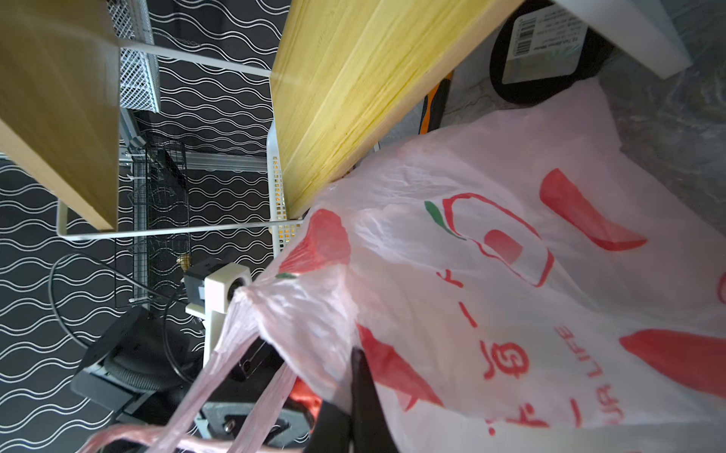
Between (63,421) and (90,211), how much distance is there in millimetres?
651

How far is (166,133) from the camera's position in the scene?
0.663 m

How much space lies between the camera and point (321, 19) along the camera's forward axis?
20.7cm

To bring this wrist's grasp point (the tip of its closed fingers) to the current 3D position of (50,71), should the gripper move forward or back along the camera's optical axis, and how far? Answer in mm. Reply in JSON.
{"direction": "forward", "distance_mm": 44}

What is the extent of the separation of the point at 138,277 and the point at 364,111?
730mm

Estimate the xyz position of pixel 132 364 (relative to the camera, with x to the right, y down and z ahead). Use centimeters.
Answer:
(-19.2, 12.0, 22.4)

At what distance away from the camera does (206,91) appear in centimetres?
56.5

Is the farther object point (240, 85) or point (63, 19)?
point (240, 85)

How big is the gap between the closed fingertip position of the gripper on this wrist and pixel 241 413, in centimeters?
14.4

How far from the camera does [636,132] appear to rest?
0.170 metres

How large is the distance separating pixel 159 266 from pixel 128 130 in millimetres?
320

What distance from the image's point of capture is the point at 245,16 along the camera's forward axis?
42.5 centimetres

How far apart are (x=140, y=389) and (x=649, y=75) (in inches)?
17.92

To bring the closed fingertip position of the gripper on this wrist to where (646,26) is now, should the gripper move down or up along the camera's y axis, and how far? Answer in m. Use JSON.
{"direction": "up", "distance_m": 0.129}

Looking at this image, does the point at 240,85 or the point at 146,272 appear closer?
the point at 240,85

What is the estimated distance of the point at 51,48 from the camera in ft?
0.466

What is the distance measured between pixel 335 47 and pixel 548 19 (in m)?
0.163

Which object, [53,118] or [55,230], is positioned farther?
[55,230]

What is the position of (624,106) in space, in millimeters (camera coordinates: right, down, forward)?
(190, -74, 175)

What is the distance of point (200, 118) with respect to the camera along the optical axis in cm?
63.7

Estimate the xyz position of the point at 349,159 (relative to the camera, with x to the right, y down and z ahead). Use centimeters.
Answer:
(0.0, -4.2, 18.6)

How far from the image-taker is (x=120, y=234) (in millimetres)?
231

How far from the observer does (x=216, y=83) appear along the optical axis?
0.550 meters

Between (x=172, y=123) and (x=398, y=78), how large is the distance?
70.2cm

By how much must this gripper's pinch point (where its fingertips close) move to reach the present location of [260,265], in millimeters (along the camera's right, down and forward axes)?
(-278, 85, 701)

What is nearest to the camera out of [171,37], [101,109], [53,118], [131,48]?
[53,118]

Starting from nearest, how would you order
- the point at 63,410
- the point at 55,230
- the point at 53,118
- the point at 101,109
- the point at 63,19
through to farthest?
the point at 53,118 < the point at 63,19 < the point at 101,109 < the point at 63,410 < the point at 55,230
